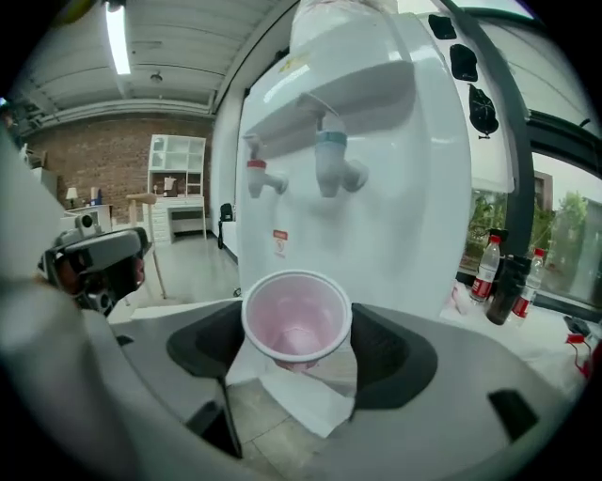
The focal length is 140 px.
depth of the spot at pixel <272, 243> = 23.0 cm
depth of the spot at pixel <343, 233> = 14.1 cm
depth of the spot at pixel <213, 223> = 231.2 cm
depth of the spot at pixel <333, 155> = 8.9 cm
